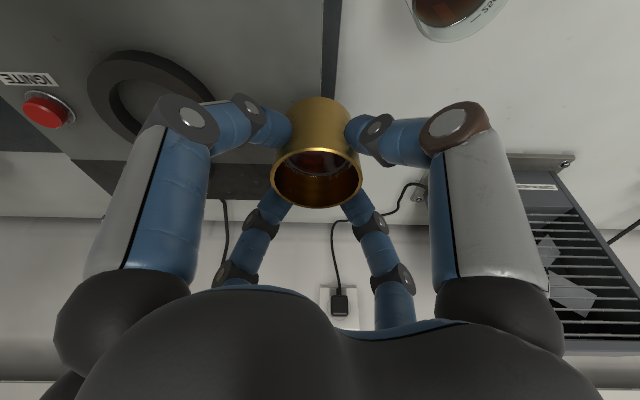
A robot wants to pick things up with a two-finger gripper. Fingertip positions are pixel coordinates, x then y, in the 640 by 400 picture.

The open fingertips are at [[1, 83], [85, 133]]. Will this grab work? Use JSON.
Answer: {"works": true}

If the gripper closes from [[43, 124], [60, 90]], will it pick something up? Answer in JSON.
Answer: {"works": true}

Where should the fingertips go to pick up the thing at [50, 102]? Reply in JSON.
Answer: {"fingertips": [[12, 82], [83, 127]]}

